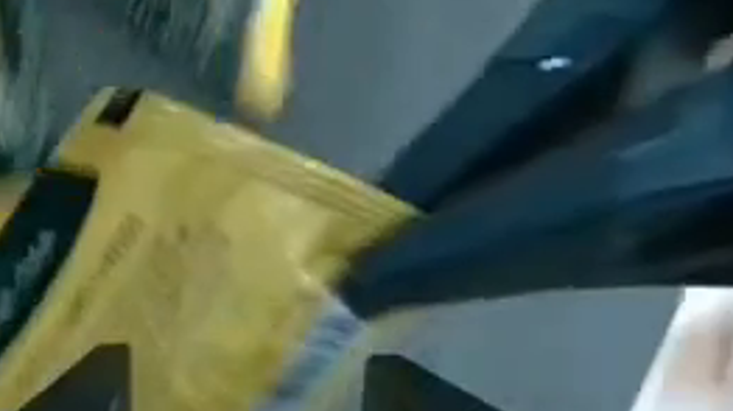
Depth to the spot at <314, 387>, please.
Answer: 11.9 cm
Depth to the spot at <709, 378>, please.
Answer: 45.0 cm
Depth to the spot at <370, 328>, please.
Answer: 12.4 cm
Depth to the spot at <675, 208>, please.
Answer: 12.2 cm
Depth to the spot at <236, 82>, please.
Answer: 19.2 cm
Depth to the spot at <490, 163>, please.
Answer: 13.3 cm
